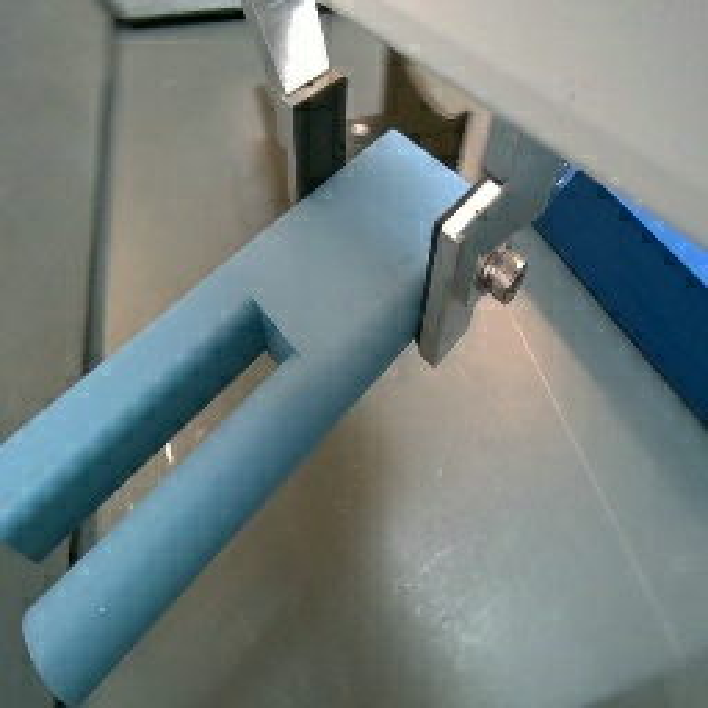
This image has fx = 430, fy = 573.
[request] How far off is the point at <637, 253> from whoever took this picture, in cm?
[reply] 24.8 centimeters
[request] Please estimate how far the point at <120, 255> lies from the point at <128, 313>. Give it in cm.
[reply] 4.2 centimeters
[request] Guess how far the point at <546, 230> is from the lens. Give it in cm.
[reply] 30.4 centimeters
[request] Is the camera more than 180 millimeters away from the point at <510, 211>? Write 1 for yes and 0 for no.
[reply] 0
